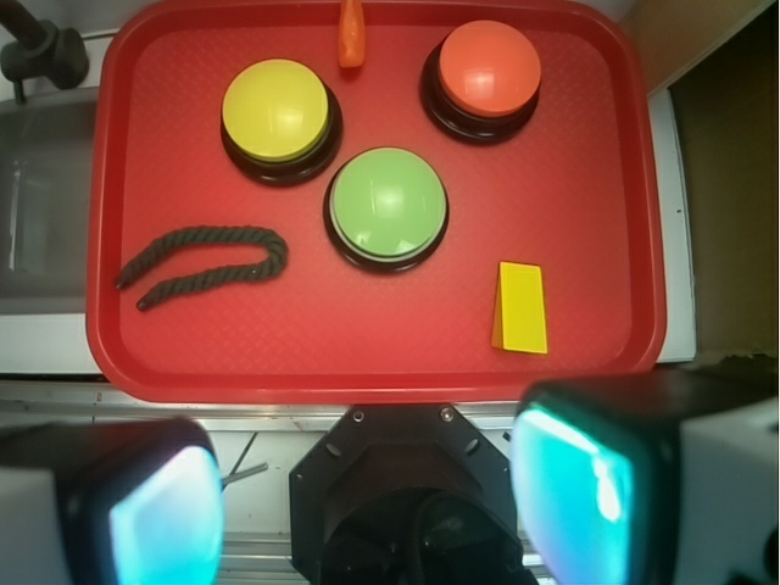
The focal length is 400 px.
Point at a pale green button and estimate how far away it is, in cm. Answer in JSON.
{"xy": [388, 204], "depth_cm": 26.0}
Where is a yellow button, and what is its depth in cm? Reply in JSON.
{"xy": [276, 113], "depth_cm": 26.0}
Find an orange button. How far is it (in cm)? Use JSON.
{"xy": [489, 68], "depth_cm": 26.7}
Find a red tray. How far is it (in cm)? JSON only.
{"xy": [366, 354], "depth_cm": 28.5}
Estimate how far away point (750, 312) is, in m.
0.251
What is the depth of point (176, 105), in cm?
29.2
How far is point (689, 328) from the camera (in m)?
0.296
